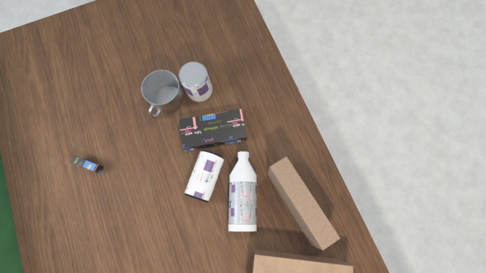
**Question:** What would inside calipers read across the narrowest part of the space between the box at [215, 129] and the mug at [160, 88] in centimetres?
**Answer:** approximately 3.5 centimetres

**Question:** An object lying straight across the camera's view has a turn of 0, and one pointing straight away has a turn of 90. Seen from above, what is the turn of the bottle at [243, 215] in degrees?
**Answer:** approximately 89 deg

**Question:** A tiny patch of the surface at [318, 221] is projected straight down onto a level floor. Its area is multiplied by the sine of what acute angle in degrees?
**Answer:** approximately 90 deg

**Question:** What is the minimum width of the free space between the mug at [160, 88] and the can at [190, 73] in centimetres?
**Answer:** approximately 0.5 centimetres

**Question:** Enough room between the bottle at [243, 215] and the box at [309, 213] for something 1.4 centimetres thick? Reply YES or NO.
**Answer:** YES

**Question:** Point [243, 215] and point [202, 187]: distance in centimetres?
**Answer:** approximately 12.1 centimetres

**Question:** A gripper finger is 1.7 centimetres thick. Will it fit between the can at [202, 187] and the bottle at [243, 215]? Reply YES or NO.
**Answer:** YES

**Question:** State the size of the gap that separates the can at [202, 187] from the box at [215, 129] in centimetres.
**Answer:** approximately 1.5 centimetres

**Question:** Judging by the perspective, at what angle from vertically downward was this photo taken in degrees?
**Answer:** approximately 15 deg

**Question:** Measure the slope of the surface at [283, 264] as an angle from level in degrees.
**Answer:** approximately 0 deg

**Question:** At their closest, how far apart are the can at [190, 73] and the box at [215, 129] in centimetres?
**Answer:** approximately 5.3 centimetres

